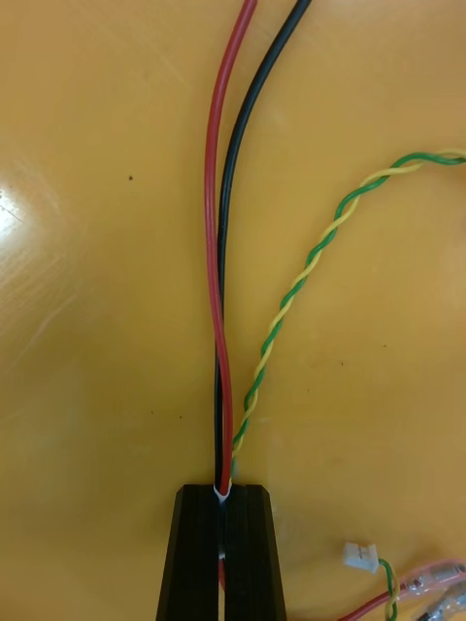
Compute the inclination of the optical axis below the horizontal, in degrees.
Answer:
68 degrees
